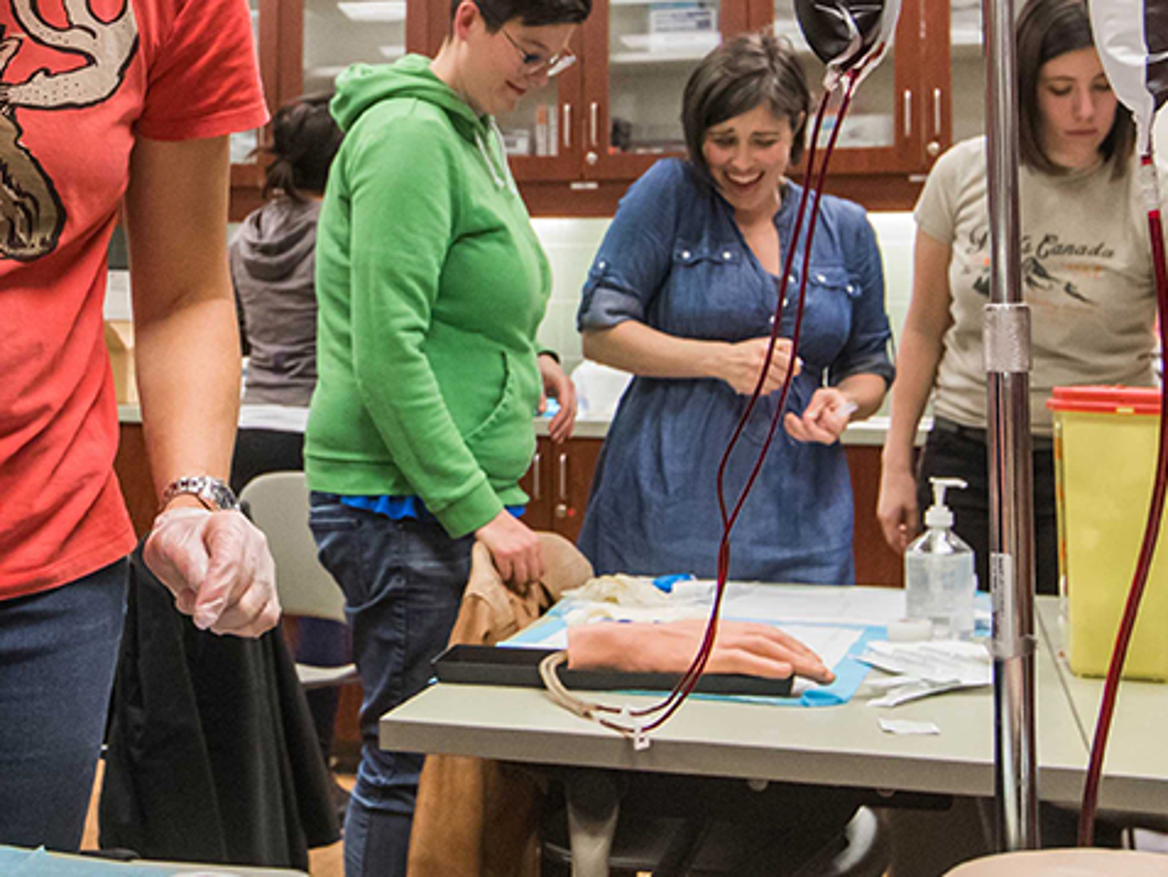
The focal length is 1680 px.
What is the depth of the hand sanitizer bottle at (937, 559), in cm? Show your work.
Edges: (941, 479), (941, 637)
True span ~ 18.2 cm
Span in the image = 637 - 479 = 158 px
Depth = focal length * true span / span in the image = 1680 * 18.2 / 158 = 193.5 cm
